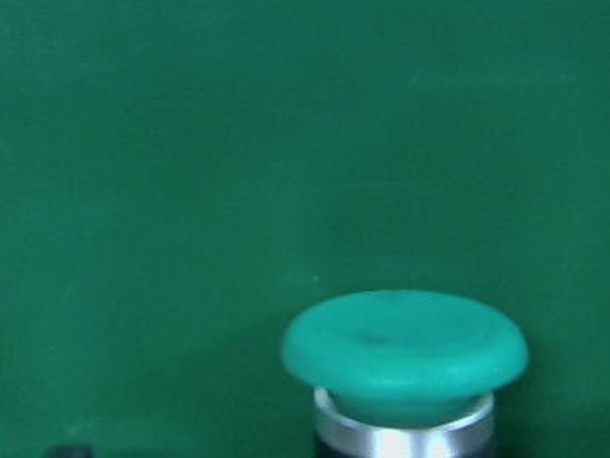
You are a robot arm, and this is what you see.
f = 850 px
<question>What is the depth value of the point at (261, 354)? I need it in inches.</question>
<answer>Roughly 6.0 inches.</answer>
<question>distance from camera to the point at (352, 103)? I need it in inches.</question>
<answer>I'd estimate 5.7 inches.</answer>
<question>Estimate the distance between the camera and the point at (30, 55). I need it in inches.</question>
<answer>I'd estimate 5.6 inches.</answer>
<question>Need depth of the point at (552, 389) from the camera. I need it in inches.</question>
<answer>Depth: 6.1 inches.</answer>
<question>What distance is the point at (400, 270) from the camera at? I need it in inches.</question>
<answer>It's about 5.9 inches away.</answer>
<question>Where along the depth axis is the point at (502, 209), counting from the camera? I need it in inches.</question>
<answer>Roughly 5.8 inches from the viewpoint.</answer>
